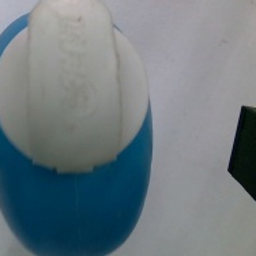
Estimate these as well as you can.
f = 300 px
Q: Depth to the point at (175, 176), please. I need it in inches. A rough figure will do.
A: About 10in.
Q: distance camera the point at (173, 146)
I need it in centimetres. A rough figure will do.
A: Around 26cm.
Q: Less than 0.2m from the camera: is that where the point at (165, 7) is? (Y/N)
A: N
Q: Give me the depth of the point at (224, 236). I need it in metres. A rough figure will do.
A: That's 0.27m.
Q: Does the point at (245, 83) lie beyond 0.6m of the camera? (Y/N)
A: N
